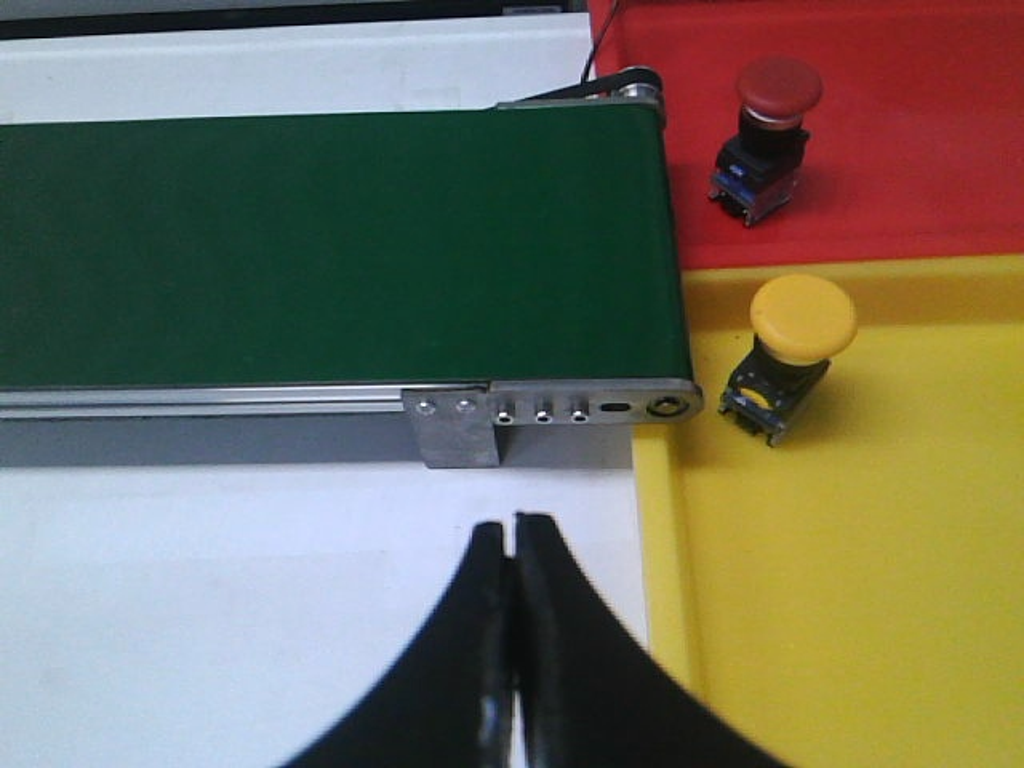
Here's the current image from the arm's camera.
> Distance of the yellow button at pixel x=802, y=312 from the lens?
Around 29.5 cm
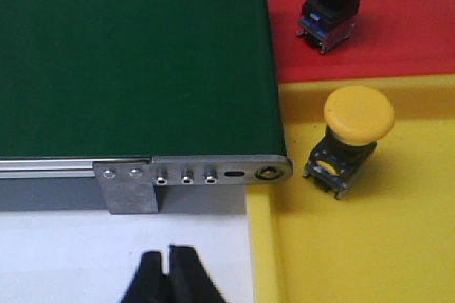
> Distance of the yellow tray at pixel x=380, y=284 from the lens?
Around 31.9 cm
